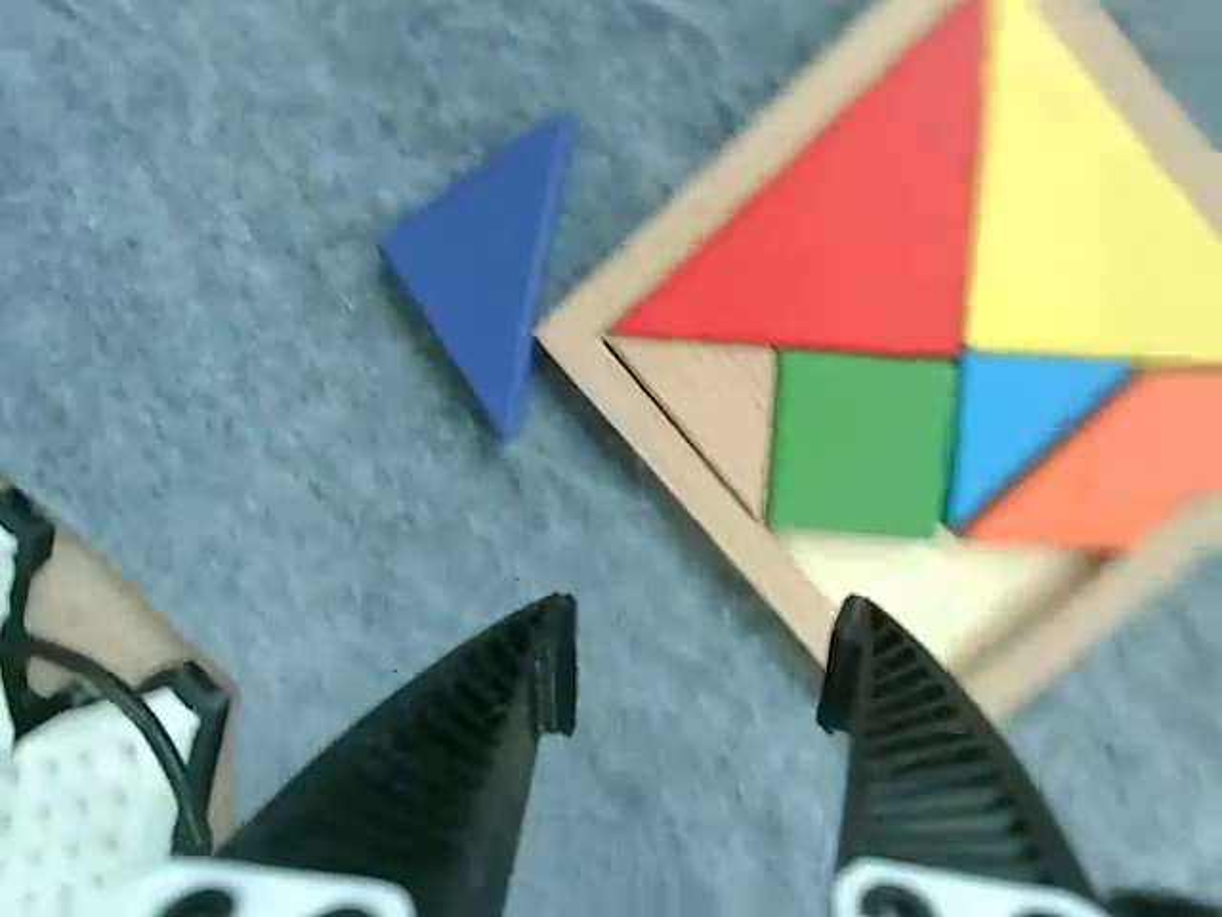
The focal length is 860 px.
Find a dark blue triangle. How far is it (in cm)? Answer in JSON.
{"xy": [485, 258], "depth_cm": 17.1}
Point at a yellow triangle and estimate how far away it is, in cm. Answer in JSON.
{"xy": [1079, 193], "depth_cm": 16.5}
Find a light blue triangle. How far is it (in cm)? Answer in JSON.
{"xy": [1020, 411], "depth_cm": 17.1}
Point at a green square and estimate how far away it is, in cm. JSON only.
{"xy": [860, 438], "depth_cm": 17.2}
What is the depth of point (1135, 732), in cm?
18.9
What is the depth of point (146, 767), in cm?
18.9
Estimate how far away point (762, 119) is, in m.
0.17
